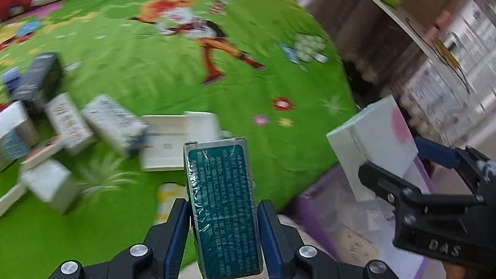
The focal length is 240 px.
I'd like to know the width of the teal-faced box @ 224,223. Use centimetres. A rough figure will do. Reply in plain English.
Edge to edge, the teal-faced box @ 224,223 spans 3 centimeters.

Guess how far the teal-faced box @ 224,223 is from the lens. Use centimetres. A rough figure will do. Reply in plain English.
The camera's distance to the teal-faced box @ 224,223 comes out to 11 centimeters.

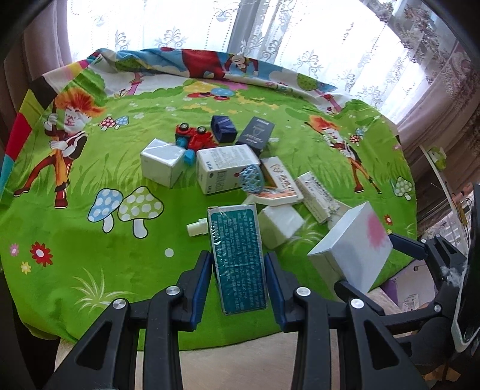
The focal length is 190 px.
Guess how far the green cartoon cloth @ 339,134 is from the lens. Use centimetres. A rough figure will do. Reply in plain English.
The camera's distance to the green cartoon cloth @ 339,134 comes out to 42 centimeters.

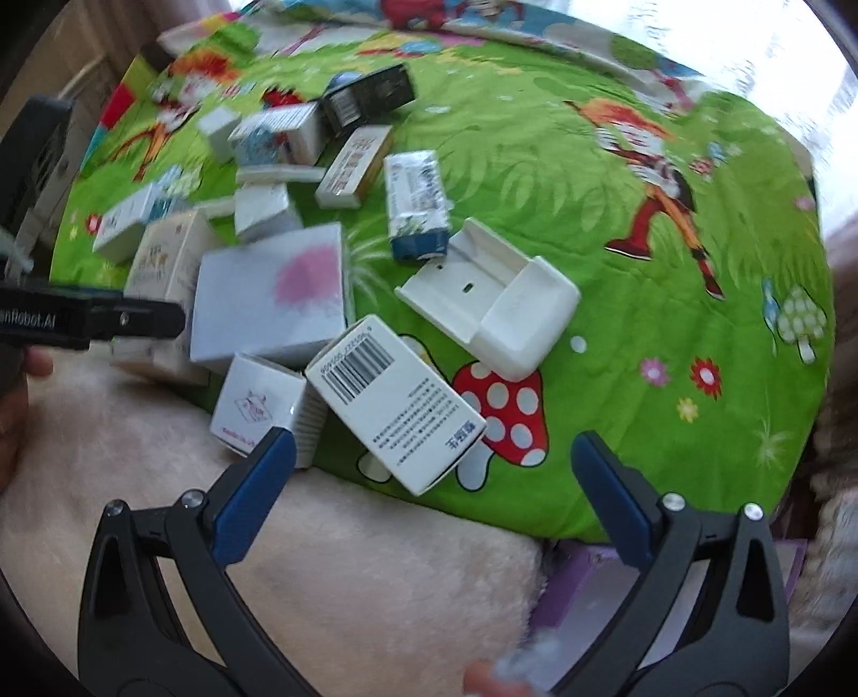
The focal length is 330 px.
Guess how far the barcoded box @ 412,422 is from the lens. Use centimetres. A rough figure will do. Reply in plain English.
The camera's distance to the barcoded box @ 412,422 comes out to 12 centimeters.

